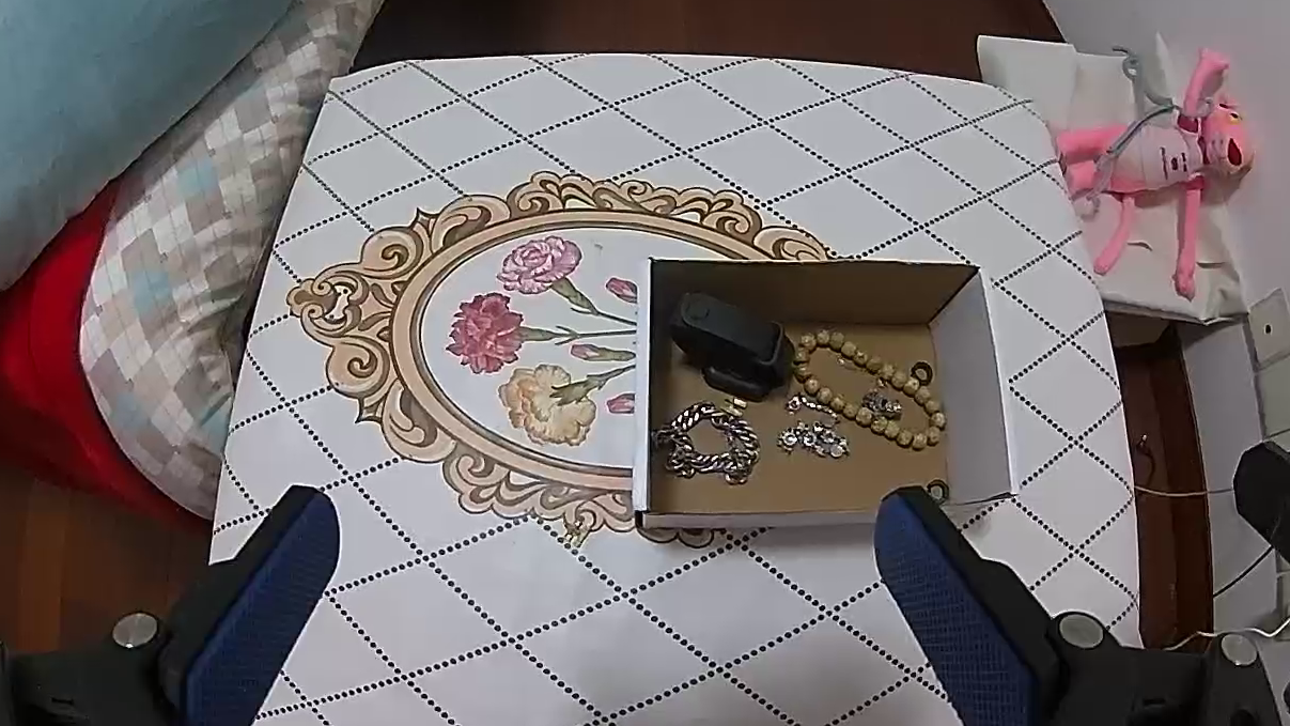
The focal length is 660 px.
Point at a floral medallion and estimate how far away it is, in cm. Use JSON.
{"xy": [476, 328], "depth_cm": 37.6}
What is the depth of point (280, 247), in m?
0.408
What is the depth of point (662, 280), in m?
0.321
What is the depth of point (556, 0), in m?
1.122
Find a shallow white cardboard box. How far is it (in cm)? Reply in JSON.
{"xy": [980, 444], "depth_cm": 28.7}
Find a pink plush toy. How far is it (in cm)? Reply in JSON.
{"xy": [1122, 159], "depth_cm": 64.6}
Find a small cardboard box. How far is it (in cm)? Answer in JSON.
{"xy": [903, 313], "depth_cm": 34.6}
